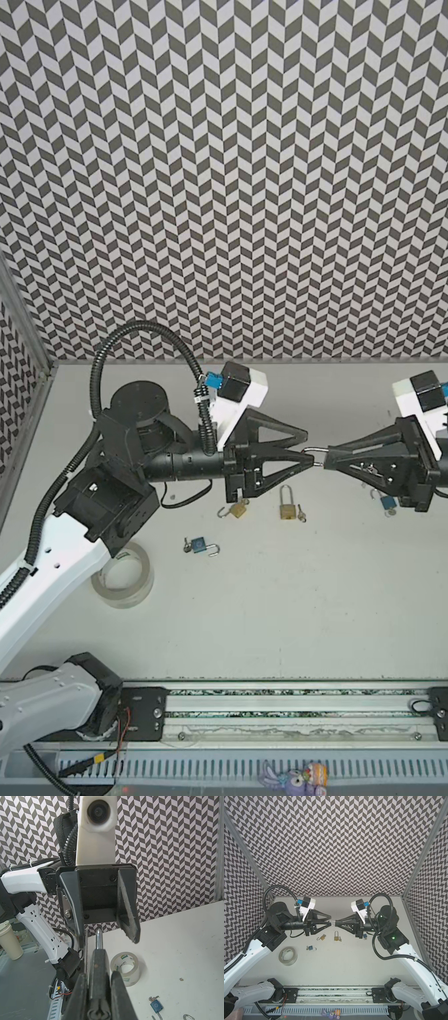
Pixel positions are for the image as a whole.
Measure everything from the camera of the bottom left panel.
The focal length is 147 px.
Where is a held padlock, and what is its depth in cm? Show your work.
Location: (98, 971)
Endpoints: (89, 976), (109, 976)
Size in pixels = 109 - 89 = 20 px
True size ≈ 1.1 cm
Distance from the camera = focal length · true size / size in pixels = 147 · 1.1 / 20 = 8.1 cm
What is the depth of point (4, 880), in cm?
39.5
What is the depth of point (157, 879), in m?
0.748
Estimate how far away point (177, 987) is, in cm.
46.2
